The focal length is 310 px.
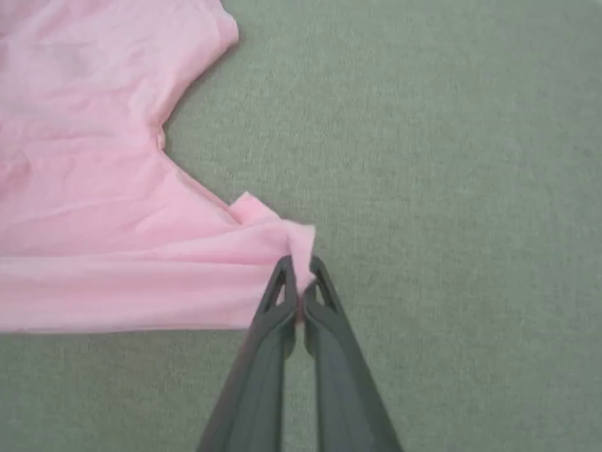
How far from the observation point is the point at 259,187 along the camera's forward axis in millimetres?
213

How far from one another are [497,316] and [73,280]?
25.8 cm

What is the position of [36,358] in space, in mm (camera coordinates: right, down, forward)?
(-167, 84, 189)

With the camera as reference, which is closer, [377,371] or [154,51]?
[377,371]

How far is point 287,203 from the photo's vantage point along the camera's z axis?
21.1 centimetres

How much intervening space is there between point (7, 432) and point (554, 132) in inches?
18.06

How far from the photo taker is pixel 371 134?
0.235m

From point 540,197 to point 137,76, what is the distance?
318 millimetres

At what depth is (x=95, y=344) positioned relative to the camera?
19.0cm

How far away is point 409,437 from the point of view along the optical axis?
184 millimetres

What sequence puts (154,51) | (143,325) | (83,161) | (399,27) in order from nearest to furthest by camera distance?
(143,325)
(83,161)
(154,51)
(399,27)

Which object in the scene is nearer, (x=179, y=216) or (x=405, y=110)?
(x=179, y=216)

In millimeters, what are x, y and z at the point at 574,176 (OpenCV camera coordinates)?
(221, -40, 243)

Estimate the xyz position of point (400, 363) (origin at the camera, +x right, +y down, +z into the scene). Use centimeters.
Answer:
(6.2, 8.6, 19.3)

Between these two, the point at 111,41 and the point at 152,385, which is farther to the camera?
the point at 111,41

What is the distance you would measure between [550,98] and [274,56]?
0.249 metres

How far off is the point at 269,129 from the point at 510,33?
263 millimetres

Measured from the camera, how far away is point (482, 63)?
276 millimetres

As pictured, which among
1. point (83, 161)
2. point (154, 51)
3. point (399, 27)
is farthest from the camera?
point (399, 27)

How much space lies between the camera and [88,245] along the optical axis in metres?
0.188

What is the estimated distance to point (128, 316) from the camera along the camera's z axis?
166 mm

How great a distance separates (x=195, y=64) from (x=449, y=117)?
0.206m

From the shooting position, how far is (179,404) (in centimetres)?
18.8
